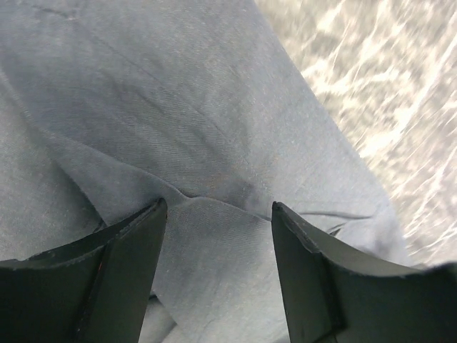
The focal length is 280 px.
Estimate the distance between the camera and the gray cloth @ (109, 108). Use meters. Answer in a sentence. The gray cloth @ (109, 108) is at a depth of 0.122 meters.
